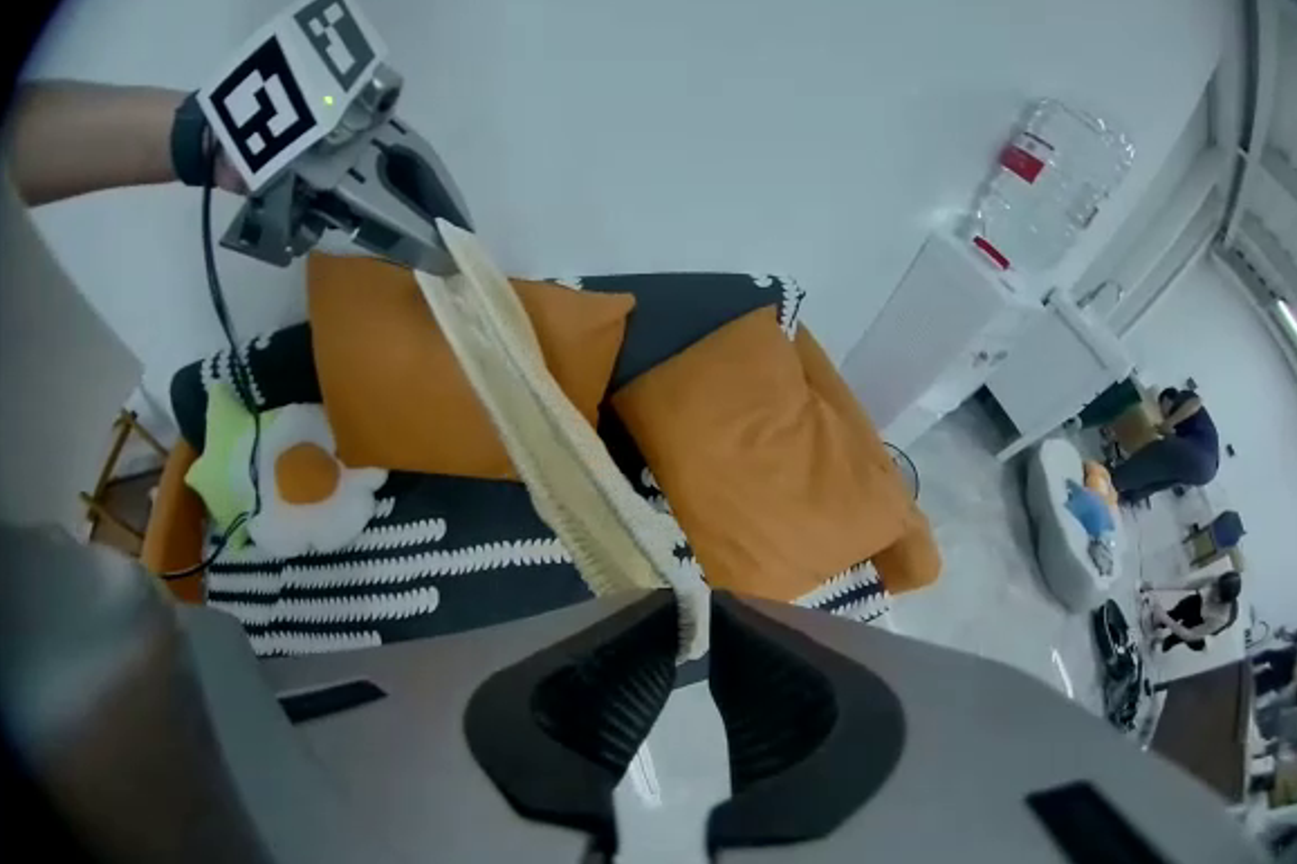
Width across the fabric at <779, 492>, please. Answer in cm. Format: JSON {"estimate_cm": 37.3}
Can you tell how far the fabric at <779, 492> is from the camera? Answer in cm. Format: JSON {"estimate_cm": 56.1}
